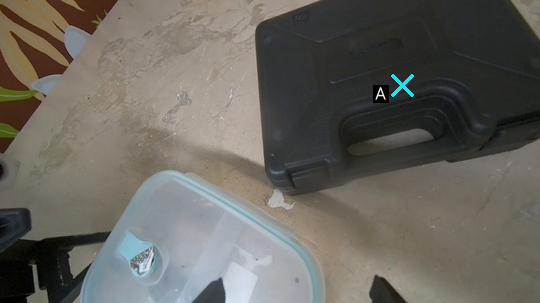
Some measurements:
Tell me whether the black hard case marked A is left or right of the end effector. right
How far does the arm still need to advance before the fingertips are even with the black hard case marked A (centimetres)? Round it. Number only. 12
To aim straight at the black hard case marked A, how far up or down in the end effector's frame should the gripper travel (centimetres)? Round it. 7 up
